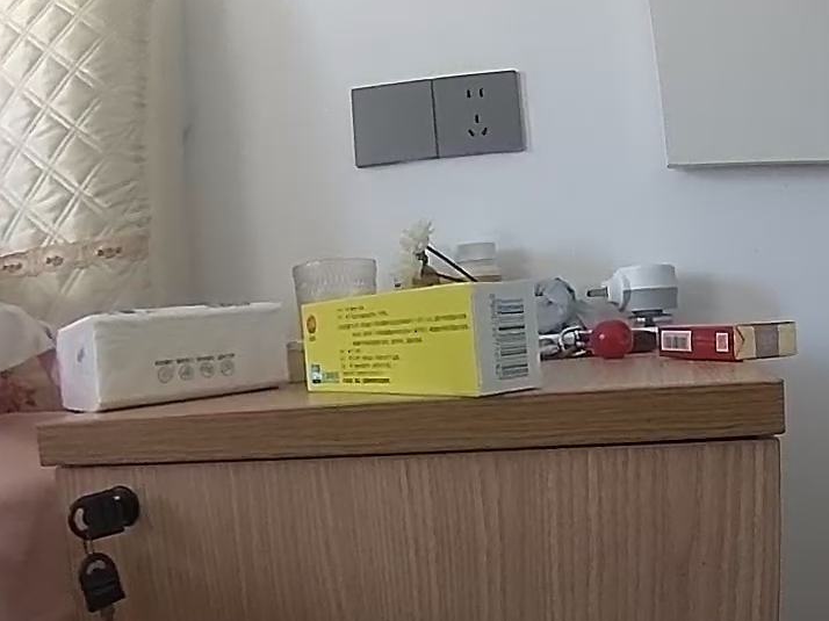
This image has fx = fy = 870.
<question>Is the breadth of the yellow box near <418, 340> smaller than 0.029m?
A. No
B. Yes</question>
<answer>A</answer>
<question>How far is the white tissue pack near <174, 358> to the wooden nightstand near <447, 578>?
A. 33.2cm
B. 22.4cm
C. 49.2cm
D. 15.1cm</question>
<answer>B</answer>
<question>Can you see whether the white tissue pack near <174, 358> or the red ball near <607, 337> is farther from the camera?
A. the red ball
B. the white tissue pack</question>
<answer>A</answer>
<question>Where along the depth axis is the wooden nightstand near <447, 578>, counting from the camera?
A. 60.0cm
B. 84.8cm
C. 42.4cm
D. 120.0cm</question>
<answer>C</answer>
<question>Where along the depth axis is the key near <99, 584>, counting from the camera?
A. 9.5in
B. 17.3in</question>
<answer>B</answer>
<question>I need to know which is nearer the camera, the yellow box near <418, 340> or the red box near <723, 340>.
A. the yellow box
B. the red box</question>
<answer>A</answer>
